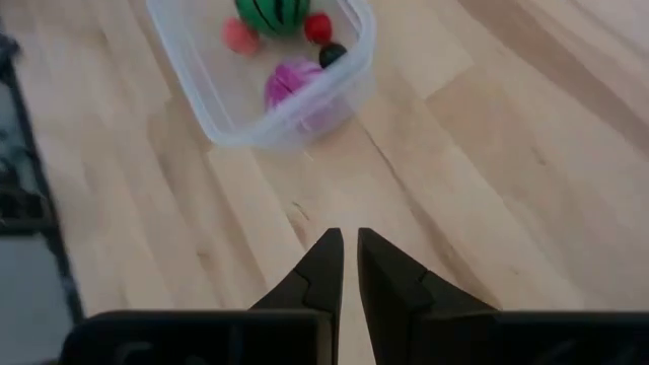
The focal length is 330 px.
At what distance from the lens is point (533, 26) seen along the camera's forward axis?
0.761 feet

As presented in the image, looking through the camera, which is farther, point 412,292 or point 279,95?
point 279,95

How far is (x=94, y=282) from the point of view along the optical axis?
33.8 centimetres

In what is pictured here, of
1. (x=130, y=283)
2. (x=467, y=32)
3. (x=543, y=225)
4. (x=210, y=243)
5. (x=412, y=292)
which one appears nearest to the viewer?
(x=412, y=292)

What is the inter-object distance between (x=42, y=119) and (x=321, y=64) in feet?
1.250

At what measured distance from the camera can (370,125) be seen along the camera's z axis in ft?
0.860

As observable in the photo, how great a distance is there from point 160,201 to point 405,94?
249 millimetres

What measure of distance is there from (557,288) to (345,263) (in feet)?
0.454

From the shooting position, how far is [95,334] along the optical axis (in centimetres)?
3.5

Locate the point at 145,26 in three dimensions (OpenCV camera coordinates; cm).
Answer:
(-20.2, -18.0, 37.0)

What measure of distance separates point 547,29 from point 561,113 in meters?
0.062

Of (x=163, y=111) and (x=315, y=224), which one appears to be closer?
(x=315, y=224)

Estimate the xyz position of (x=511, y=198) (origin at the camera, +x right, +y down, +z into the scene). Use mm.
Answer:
(126, 9, 221)

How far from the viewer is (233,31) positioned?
286 mm

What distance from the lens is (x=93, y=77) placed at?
0.388 meters

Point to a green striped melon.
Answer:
(271, 12)

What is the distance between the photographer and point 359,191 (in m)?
0.257

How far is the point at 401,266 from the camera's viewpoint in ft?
0.256

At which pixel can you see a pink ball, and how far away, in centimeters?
[240, 37], 28.8 centimeters
